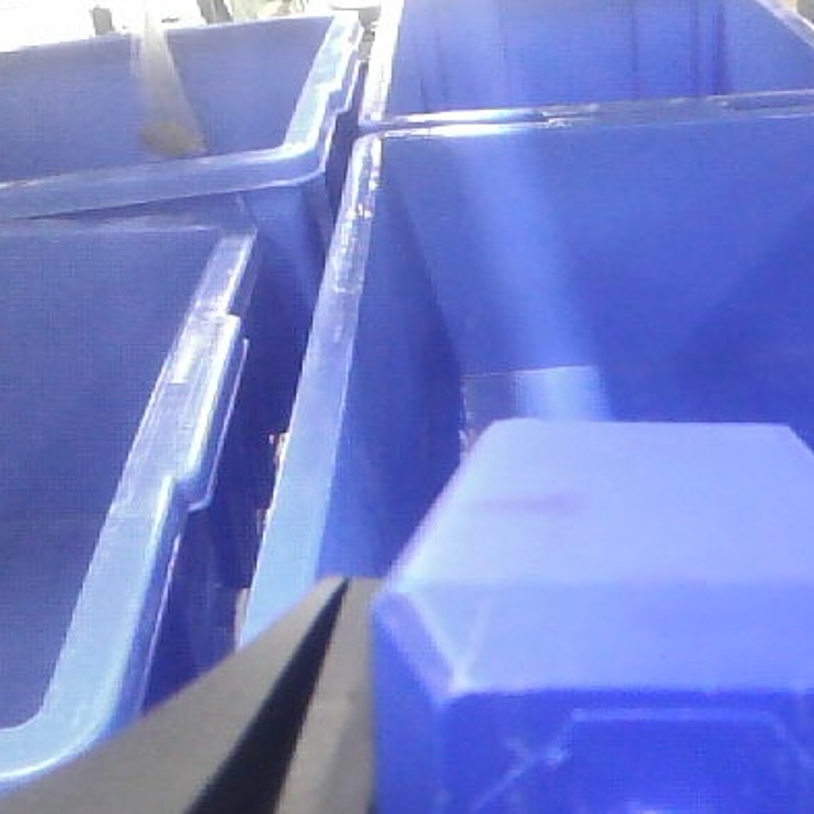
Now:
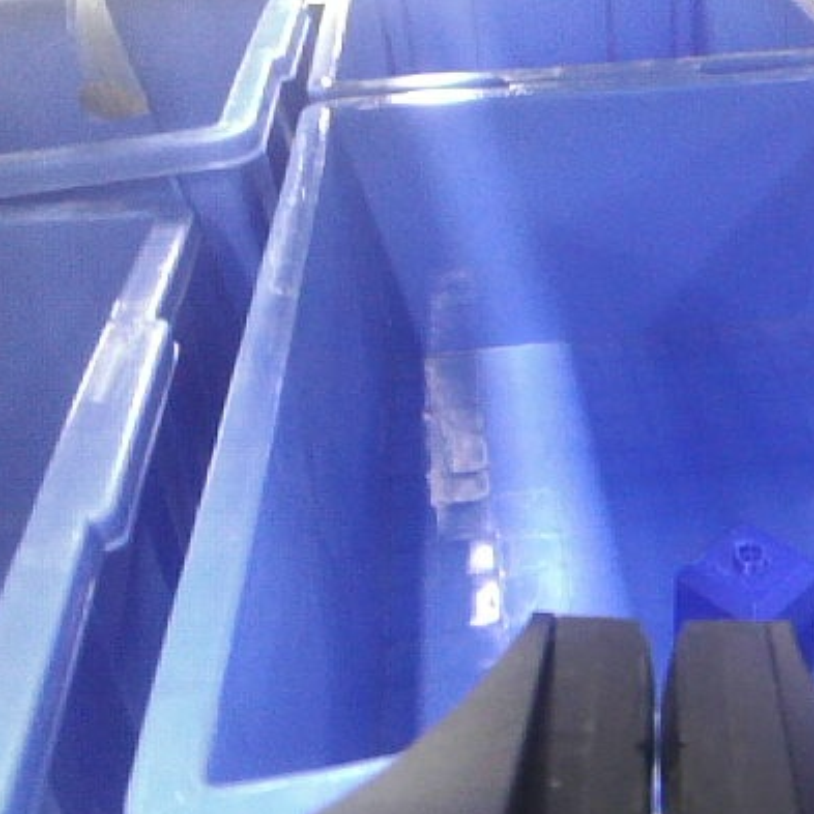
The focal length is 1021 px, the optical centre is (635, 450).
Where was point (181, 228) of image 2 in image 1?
[247, 238]
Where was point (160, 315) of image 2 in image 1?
[231, 313]
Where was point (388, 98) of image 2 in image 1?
[434, 130]
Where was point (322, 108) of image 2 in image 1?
[373, 138]
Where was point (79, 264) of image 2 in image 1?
[149, 273]
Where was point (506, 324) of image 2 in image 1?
[541, 347]
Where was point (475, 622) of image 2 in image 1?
hidden
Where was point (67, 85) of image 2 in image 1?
[126, 125]
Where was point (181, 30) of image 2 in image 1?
[235, 74]
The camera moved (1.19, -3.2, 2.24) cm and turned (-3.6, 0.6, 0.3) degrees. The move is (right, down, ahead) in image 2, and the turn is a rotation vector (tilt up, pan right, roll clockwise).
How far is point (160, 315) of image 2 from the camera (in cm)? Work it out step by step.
In image 1: (231, 313)
Lens distortion: small
Without the rotation = (231, 313) rotated by (3.6, -0.6, -0.3) degrees = (213, 249)
Parallax in y = 249 - 315 = -66 px
Pixels from centre = 249 - 450 = -201 px
Depth = (focal length * move down - pixels from centre * move ahead) / parallax = (1021 * (-3.2) - (-201) * 2.24) / (-66) = (-3267.2 - (-450.24)) / (-66) = -2816.96 / (-66) = 42.7 cm
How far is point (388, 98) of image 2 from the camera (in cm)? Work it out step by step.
In image 1: (434, 130)
Lens distortion: small
Without the rotation = (434, 130) rotated by (3.6, -0.6, -0.3) degrees = (416, 58)
Parallax in y = 58 - 98 = -40 px
Pixels from centre = 58 - 450 = -392 px
Depth = (focal length * move down - pixels from centre * move ahead) / parallax = (1021 * (-3.2) - (-392) * 2.24) / (-40) = (-3267.2 - (-878.08)) / (-40) = -2389.12 / (-40) = 59.7 cm
